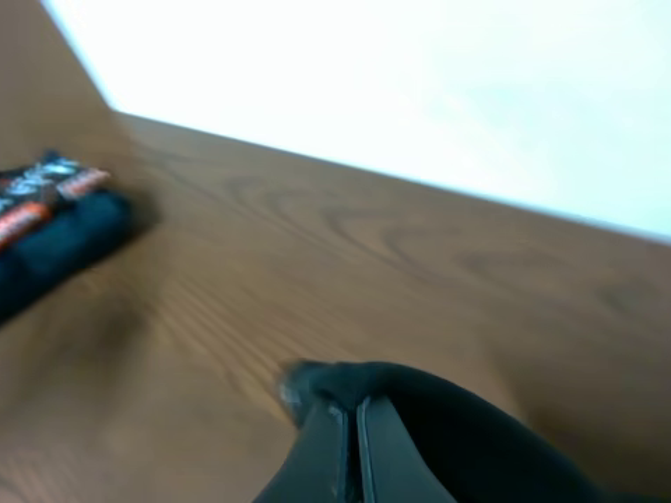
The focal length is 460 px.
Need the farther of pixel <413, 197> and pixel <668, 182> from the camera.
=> Pixel <413, 197>
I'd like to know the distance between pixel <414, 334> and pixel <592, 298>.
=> About 174 mm
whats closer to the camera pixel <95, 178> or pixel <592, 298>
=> Pixel <592, 298>
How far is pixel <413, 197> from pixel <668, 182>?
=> About 277 mm
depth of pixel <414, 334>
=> About 449 mm
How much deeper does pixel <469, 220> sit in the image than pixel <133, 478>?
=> About 122 mm
